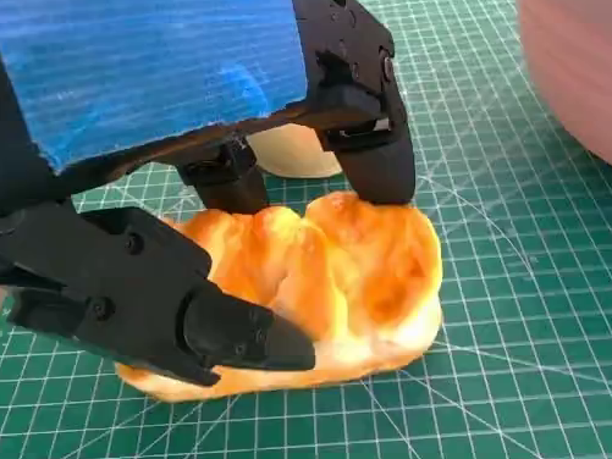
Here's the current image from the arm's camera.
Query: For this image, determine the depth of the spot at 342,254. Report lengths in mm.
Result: Somewhere near 152 mm.
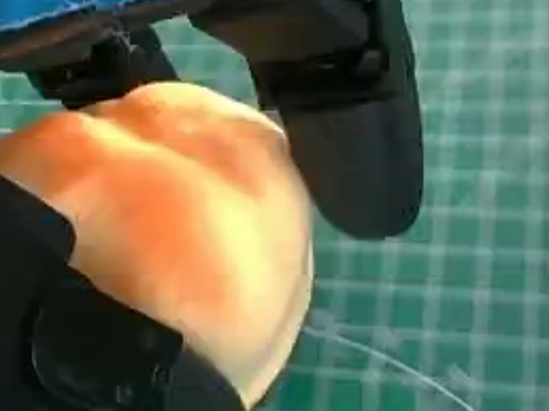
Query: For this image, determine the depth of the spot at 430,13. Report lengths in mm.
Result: Somewhere near 218 mm.
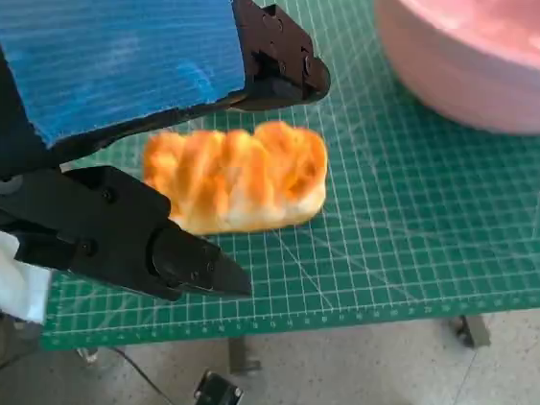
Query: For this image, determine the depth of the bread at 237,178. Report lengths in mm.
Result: Somewhere near 200 mm.
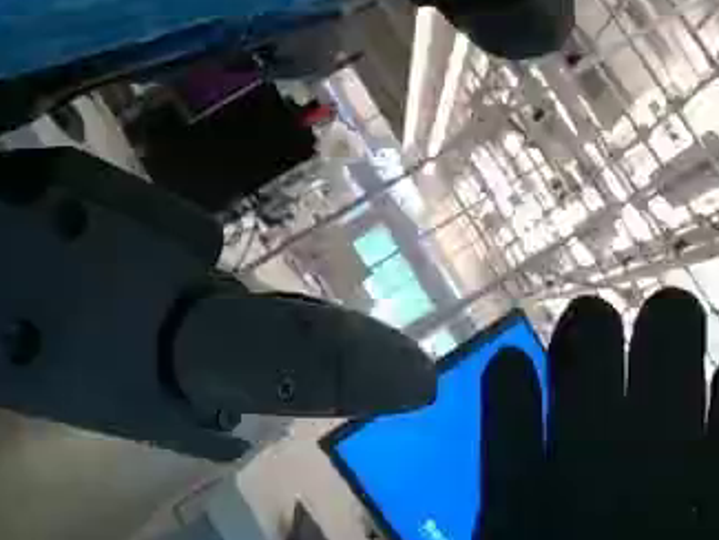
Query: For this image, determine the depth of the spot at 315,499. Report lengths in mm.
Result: Somewhere near 1323 mm.
